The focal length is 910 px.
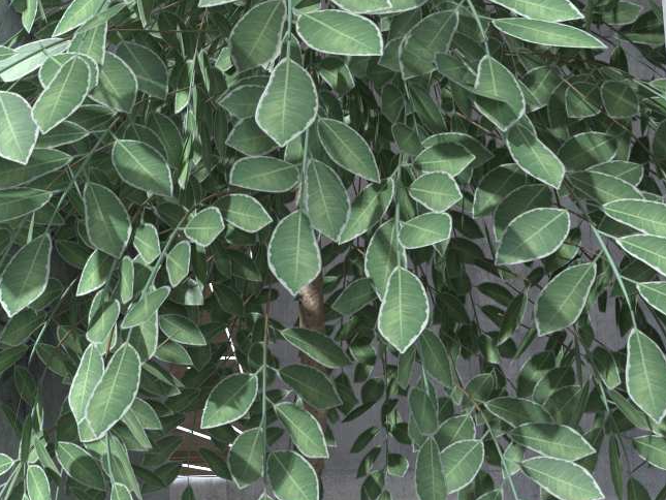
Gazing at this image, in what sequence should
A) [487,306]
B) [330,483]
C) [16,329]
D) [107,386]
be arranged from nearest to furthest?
[107,386]
[16,329]
[487,306]
[330,483]

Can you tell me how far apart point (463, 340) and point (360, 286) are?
598mm

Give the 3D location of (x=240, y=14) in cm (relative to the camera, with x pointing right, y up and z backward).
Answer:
(-11, 28, -114)

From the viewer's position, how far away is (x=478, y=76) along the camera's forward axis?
2.12 ft

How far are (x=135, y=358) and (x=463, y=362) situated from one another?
3639 millimetres

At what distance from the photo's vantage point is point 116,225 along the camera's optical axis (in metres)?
0.72

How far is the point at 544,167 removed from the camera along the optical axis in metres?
0.62

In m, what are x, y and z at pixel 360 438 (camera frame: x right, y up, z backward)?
(0.04, -0.28, -1.33)

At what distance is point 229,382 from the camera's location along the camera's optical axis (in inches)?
27.7

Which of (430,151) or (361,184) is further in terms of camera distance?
(361,184)

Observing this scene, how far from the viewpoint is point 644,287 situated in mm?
609

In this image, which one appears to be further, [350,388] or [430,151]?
[350,388]

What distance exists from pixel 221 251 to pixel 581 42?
2.19ft

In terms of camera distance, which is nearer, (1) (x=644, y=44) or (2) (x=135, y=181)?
(2) (x=135, y=181)

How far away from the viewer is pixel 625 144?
2.65 ft

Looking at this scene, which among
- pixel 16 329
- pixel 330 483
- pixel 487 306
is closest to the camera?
pixel 16 329

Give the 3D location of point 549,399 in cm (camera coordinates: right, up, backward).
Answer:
(20, -13, -80)

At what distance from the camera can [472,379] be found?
111 centimetres

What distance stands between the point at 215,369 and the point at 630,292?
0.66 meters

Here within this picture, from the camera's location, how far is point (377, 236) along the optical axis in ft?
2.24

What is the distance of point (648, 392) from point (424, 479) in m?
0.16

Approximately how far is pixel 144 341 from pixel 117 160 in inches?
6.4

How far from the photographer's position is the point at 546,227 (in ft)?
2.15
